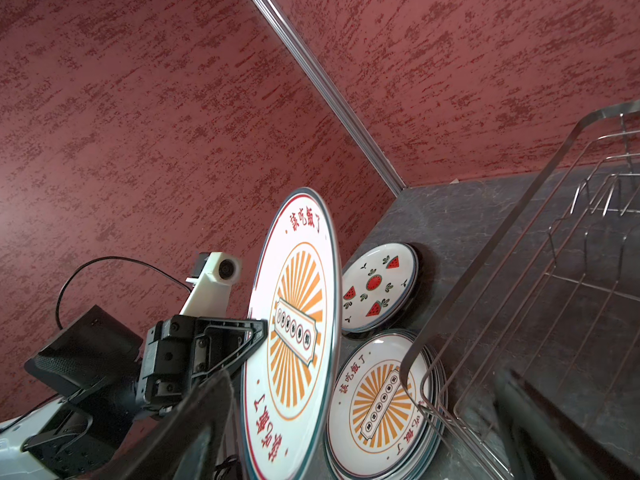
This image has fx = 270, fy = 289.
(1) Must the end effector translate rightward to align with the dish rack at <600, 297>? Format: JSON
Solution: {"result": true}
(2) Tell me whether the jaws would still fall short of the dish rack at <600, 297> once pushed 78 millimetres along their axis. Format: JSON
Solution: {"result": true}
